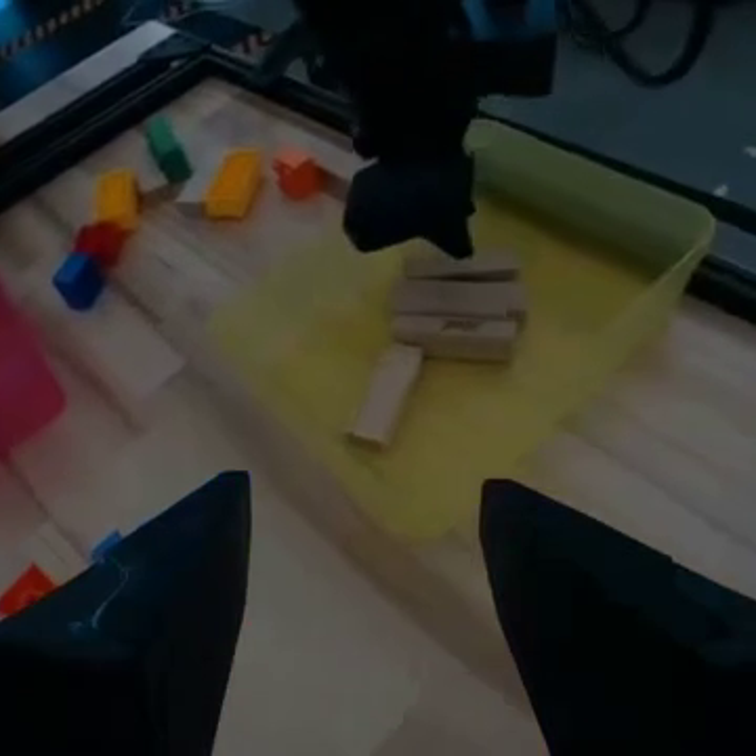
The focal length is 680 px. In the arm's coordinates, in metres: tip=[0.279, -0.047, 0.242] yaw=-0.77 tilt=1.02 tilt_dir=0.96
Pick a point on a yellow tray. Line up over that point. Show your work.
Yellow tray: pixel (607, 238)
Where the gripper would land: (468, 748)
Error right in the picture ≈ 0.130 m
Error up in the picture ≈ 0.296 m
Picture right, in the arm's axes = (cos(yaw), sin(yaw)) = (cos(-0.77), sin(-0.77)) = (0.718, -0.696)
Picture up, in the arm's axes = (-sin(yaw), cos(yaw)) = (0.696, 0.718)
Move = error right · picture right + error up · picture up = 0.130 · (0.718, -0.696) + 0.296 · (0.696, 0.718) = (0.299, 0.122) m
Target = tip + move = (0.279, -0.047) + (0.299, 0.122) = (0.578, 0.075) m
Distance to move = √(0.299² + 0.122²) = 0.323 m
Lined up to begin with (within 0.02 m)? 0.323 ≥ 0.02, so no
